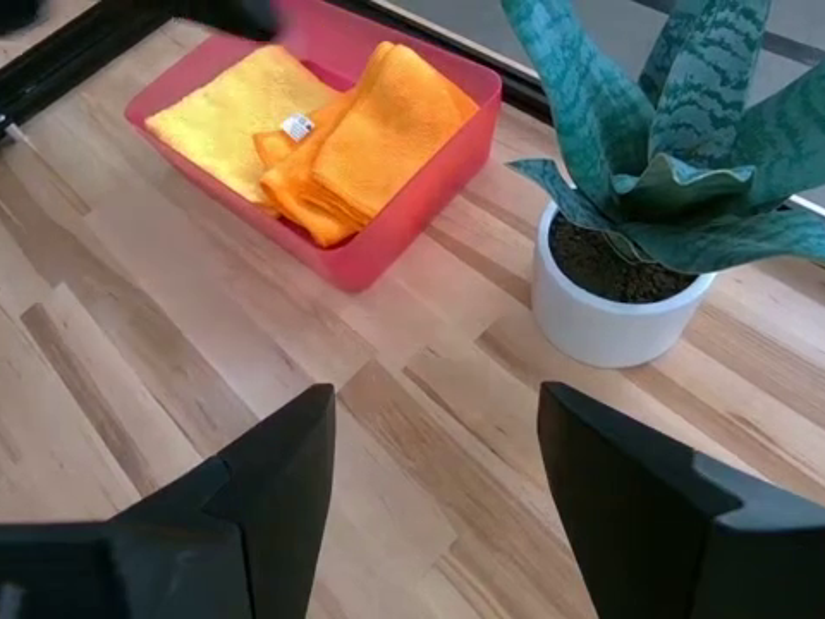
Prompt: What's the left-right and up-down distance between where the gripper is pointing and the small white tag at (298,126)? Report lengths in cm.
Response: Left: 8.9 centimeters / up: 3.8 centimeters

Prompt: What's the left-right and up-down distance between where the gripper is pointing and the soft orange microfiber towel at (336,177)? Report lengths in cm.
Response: Left: 5.4 centimeters / up: 0.3 centimeters

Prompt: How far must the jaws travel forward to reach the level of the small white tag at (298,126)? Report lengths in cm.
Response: 38.3 centimeters

